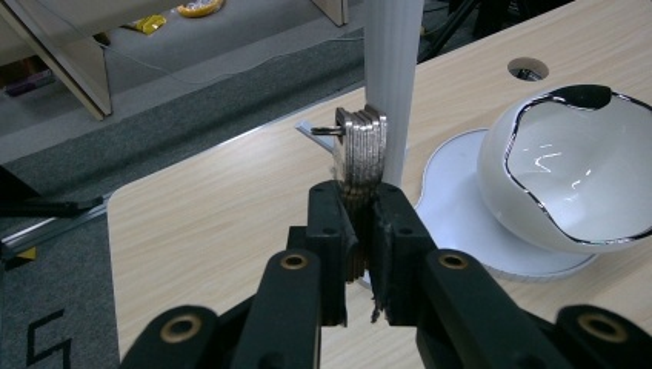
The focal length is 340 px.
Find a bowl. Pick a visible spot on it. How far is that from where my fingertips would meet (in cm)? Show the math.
Where the fingertips would meet: at (354, 206), depth: about 11.4 cm
Bowl: at (565, 157), depth: about 29.5 cm
Ahead = object depth - fingertip depth = 29.5 - 11.4 = 18.1 cm
Right of the fingertips: about 20.3 cm
Down from the fingertips: about -3.2 cm
Straight-line distance = sqrt(ahead^2 + right^2 + down^2) = sqrt(18.1^2 + 20.3^2 + (-3.2)^2) = 27.4 cm
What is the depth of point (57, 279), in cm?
106.9
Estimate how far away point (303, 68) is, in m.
1.492
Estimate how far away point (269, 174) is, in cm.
38.2
